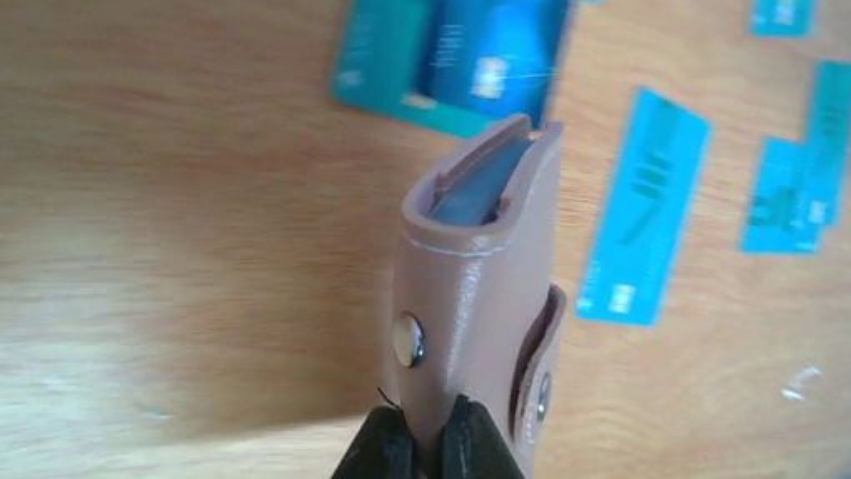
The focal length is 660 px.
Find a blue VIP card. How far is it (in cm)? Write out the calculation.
Location: (654, 182)
Endpoints: (613, 321), (677, 105)
Size in pixels = √((677 - 613)² + (321 - 105)²) = 225 px
True size ≈ 8.5 cm
Distance from the camera = focal length × true size / size in pixels = 660 × 8.5 / 225 = 24.9 cm
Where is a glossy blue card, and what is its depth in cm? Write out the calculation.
Location: (833, 110)
Endpoints: (814, 224), (839, 63)
Size in pixels = √((839 - 814)² + (224 - 63)²) = 163 px
True size ≈ 8.3 cm
Distance from the camera = focal length × true size / size in pixels = 660 × 8.3 / 163 = 33.6 cm
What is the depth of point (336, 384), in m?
0.176
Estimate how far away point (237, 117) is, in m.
0.145
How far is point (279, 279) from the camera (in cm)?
16.0
